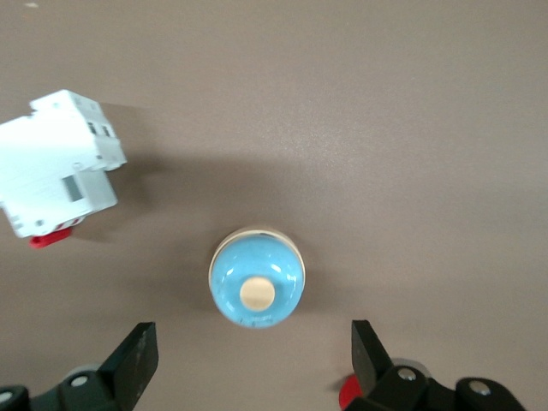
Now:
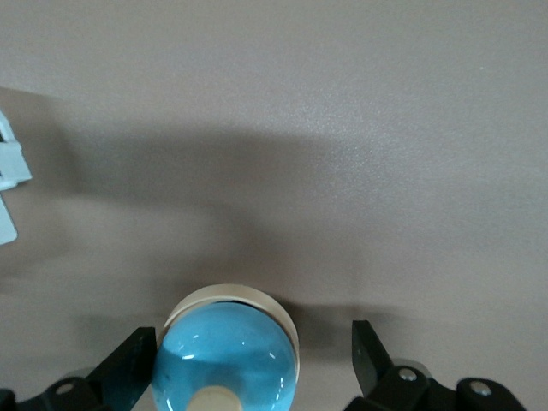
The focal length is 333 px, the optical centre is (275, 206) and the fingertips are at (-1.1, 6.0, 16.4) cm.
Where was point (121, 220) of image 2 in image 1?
[187, 188]
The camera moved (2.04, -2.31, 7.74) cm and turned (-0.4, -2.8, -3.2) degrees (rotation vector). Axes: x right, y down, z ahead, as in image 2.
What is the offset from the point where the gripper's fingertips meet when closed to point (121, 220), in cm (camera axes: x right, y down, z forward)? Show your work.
In image 1: (187, 188)
Lens distortion: small
Without the rotation = (187, 188) rotated by (0.4, 2.8, 3.2) degrees = (205, 182)
Shift in x = 205 - 121 = 84 px
Pixels from centre = 205 - 275 = -70 px
Depth = (focal length * move right - pixels from centre * move ahead) / shift = (333 * 2.04 - (-70) * 7.74) / 84 = (679.32 - (-541.8)) / 84 = 1221.12 / 84 = 14.5 cm
Right of the camera = (x - centre x) * depth / focal length = (121 - 275) * 14.5 / 333 = -6.7 cm
Down from the camera = (y - centre y) * depth / focal length = (220 - 206) * 14.5 / 333 = 0.6 cm
Offset = (right, down, depth) - fingertips = (-6.7, 0.6, 14.5) - (-1.1, 6.0, 16.4) = (-5.6, -5.4, -1.9) cm
If I closed now, would that point be between the fingertips? no
